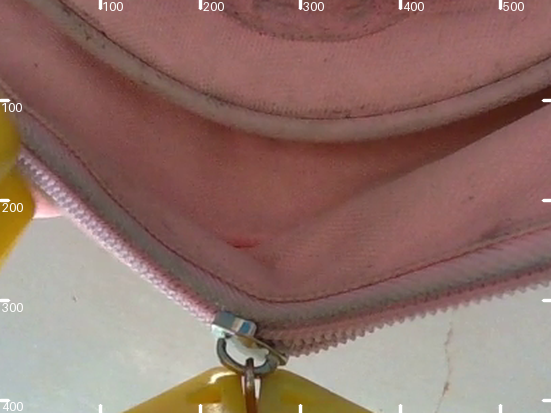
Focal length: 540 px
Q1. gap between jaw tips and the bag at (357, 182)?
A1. I'd put it at 4.6 centimetres.

